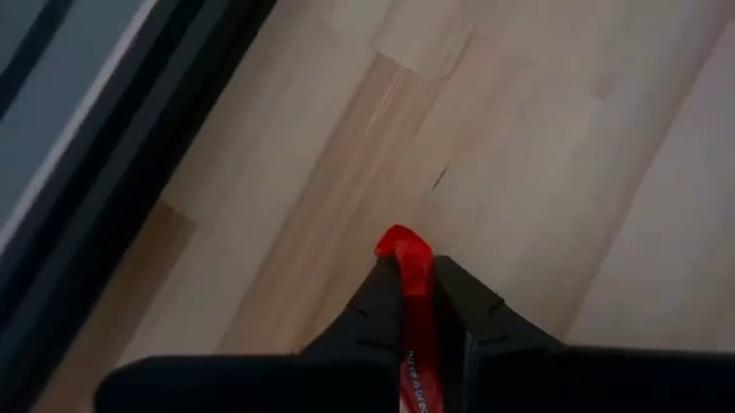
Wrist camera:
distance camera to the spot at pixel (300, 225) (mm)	110
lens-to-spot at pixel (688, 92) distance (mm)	105
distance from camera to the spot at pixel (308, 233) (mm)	110
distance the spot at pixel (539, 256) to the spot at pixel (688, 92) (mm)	63
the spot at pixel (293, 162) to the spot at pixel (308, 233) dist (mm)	22
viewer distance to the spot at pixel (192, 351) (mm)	110
